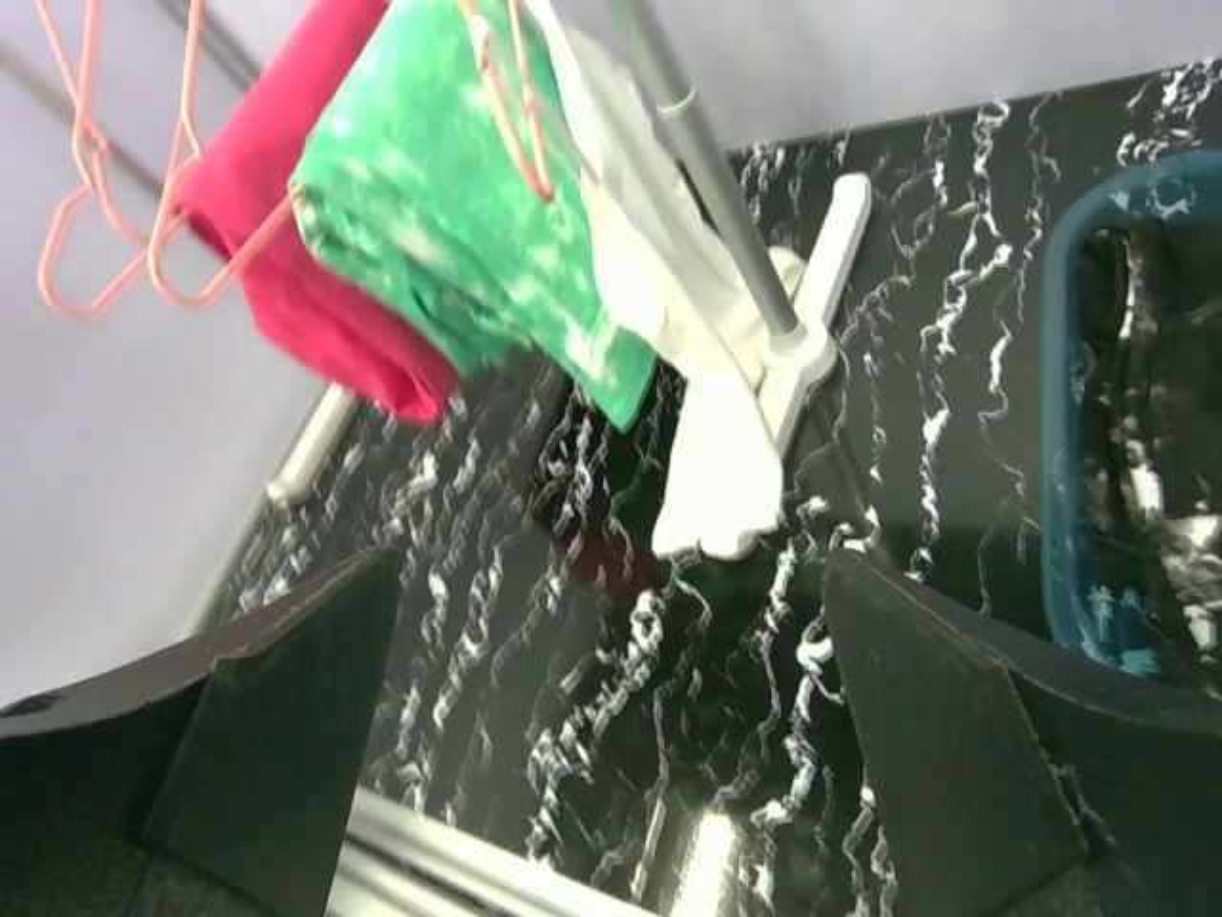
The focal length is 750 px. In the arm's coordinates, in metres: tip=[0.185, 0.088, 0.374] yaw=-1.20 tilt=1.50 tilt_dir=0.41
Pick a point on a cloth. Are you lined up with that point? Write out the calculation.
Cloth: at (417, 209)
Spot straight below the gripper: (911, 836)
Error right in the picture ~ -0.174 m
Error up in the picture ~ 0.320 m
Picture right, in the arm's axes = (cos(yaw), sin(yaw)) = (cos(-1.20), sin(-1.20)) = (0.362, -0.932)
Picture up, in the arm's axes = (-sin(yaw), cos(yaw)) = (0.932, 0.362)
Move = error right * picture right + error up * picture up = -0.174 * (0.362, -0.932) + 0.320 * (0.932, 0.362) = (0.235, 0.278) m
Target = tip + move = (0.185, 0.088) + (0.235, 0.278) = (0.420, 0.366) m
Length of the move = sqrt(0.235**2 + 0.278**2) = 0.364 m
Lined up (within 0.02 m)? 0.364 >= 0.02, so no
